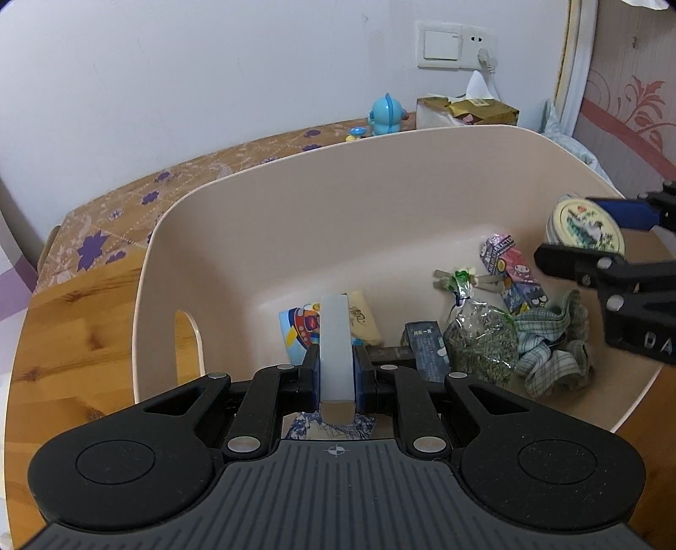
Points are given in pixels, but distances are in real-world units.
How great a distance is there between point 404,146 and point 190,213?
0.487 feet

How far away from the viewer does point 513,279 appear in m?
0.229

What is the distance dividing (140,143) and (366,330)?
1.507 feet

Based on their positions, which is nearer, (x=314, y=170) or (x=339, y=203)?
(x=314, y=170)

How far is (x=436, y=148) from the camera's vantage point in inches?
8.34

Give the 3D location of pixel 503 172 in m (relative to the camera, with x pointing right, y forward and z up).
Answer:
(0.145, 0.237, 0.092)

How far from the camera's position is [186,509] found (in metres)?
0.040

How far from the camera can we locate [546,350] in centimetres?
17.4

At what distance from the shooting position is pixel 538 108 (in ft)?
1.801

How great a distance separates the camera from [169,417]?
0.213 ft

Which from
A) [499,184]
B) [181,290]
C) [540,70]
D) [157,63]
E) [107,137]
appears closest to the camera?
[181,290]

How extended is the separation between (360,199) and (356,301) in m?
0.074

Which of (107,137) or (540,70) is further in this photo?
(540,70)

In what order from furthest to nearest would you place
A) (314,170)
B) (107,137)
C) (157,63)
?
(107,137)
(157,63)
(314,170)

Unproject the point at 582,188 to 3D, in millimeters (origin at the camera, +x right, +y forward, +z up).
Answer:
(192, 184, 70)

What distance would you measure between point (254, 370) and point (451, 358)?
0.142m

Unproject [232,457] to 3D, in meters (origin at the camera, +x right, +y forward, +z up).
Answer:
(-0.022, 0.056, -0.038)

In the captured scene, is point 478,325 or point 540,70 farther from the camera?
point 540,70

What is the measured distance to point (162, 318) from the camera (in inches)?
5.45

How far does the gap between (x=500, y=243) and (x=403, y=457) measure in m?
0.247

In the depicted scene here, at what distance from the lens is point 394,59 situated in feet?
1.387

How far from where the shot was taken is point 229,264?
220 mm

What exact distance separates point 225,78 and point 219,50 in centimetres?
4.8
